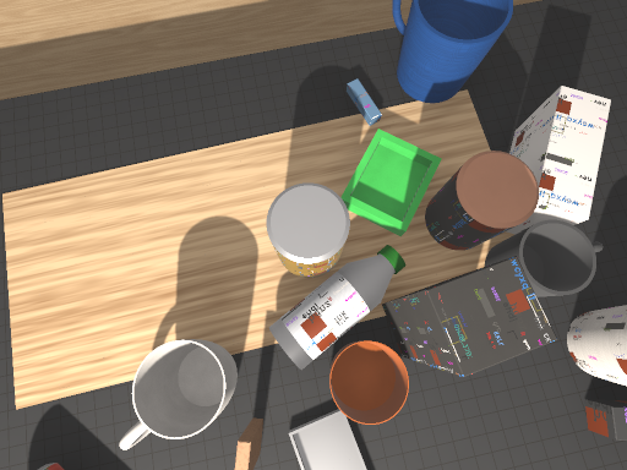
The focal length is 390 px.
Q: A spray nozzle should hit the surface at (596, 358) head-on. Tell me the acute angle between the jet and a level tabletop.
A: ~4°.
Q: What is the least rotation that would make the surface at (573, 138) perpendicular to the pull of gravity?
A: ~0°.
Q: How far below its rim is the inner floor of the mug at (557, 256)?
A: ~74 millimetres.
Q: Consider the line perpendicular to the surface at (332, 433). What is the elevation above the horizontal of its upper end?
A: ~90°.
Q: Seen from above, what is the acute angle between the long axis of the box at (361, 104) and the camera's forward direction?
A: ~29°.
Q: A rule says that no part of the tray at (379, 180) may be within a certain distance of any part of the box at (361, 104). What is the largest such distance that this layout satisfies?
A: ~18 millimetres.
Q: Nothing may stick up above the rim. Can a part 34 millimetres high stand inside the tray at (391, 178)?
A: No.
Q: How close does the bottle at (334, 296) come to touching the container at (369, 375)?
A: ~10 millimetres.
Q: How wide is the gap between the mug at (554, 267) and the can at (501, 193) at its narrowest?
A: ~11 millimetres.
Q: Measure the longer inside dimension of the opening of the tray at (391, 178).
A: ~81 millimetres.
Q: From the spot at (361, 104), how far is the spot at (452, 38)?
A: ~124 millimetres.
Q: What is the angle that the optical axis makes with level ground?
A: ~77°.
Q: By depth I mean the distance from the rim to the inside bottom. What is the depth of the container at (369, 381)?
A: ~47 millimetres.
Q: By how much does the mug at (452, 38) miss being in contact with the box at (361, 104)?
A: ~48 millimetres.
